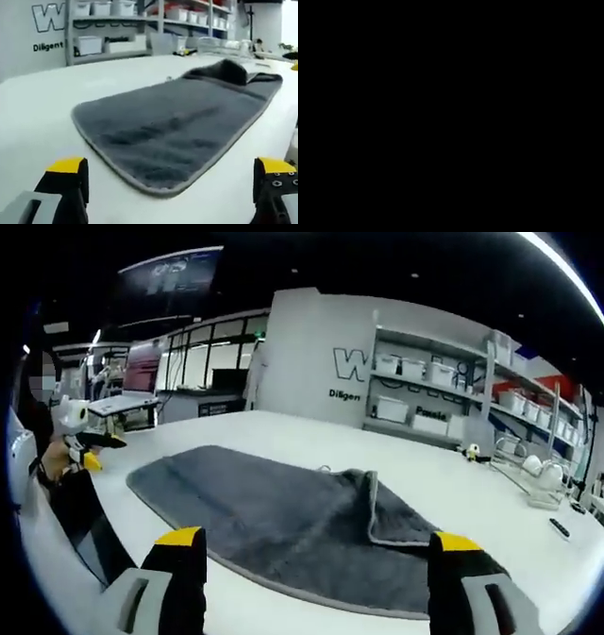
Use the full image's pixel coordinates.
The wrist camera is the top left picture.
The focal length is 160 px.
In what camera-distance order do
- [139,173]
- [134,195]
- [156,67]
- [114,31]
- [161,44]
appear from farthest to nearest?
[114,31] > [161,44] > [156,67] > [139,173] > [134,195]

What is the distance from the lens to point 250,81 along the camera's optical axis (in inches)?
20.70

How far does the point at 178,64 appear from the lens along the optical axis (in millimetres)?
948

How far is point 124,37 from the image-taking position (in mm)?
2879

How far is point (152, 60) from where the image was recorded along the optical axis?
3.665 ft

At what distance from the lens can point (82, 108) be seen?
0.367 metres

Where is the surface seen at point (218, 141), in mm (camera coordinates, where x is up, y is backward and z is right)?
(-47, -236, 105)

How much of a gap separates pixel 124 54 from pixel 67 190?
261.5 cm

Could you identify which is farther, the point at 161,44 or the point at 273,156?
the point at 161,44

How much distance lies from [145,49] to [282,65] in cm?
221.9

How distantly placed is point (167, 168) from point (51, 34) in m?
2.809

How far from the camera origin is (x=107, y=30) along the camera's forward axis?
2652 mm

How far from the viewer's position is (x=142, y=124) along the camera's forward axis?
0.974 feet

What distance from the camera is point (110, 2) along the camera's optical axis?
2052 mm

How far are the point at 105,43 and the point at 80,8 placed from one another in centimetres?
76.9

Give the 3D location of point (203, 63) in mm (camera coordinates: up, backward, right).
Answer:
(306, -977, 342)

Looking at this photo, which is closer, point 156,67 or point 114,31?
point 156,67
